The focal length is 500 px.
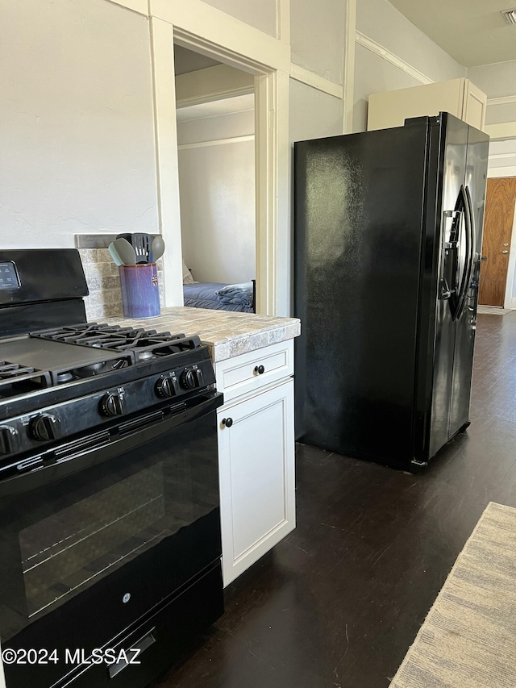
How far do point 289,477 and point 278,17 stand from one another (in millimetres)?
2282

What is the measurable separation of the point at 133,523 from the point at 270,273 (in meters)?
1.84

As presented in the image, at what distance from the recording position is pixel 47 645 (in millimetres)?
1091

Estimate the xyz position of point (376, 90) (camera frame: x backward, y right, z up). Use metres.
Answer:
(-3.60, 0.84, 1.81)

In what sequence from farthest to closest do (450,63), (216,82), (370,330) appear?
(450,63) > (216,82) > (370,330)

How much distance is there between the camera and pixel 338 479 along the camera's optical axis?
8.65 feet

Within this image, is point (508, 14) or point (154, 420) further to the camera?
point (508, 14)

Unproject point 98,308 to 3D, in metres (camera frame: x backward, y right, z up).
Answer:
(-1.94, -0.61, 0.14)

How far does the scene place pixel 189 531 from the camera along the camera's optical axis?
1441 millimetres

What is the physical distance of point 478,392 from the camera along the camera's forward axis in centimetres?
402

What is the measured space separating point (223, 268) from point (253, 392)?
549 cm

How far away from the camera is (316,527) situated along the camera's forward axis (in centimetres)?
221

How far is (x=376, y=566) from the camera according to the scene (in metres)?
1.95

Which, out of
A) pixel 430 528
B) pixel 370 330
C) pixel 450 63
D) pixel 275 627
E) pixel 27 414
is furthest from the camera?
pixel 450 63

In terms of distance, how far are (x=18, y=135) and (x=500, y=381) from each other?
3997 mm

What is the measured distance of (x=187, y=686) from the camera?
144cm

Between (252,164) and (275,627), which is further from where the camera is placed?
(252,164)

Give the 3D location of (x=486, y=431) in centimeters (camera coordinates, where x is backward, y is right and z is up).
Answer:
(-326, 148, -56)

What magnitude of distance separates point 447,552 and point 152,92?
219 cm

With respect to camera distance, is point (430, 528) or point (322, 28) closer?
point (430, 528)

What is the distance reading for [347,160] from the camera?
2639 millimetres

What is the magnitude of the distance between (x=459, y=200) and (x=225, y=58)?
1.37 meters

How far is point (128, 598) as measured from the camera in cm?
127
